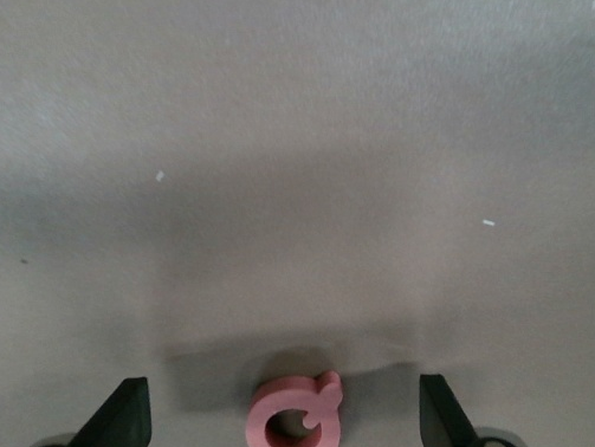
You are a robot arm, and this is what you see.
| lens-to-surface at [282, 168] distance | 14.2 centimetres |
| the surface at [284, 72] depth (from camera) | 13.5 centimetres |
| camera range to the surface at [28, 33] | 13.6 centimetres |
| depth to the surface at [58, 133] | 14.2 centimetres |
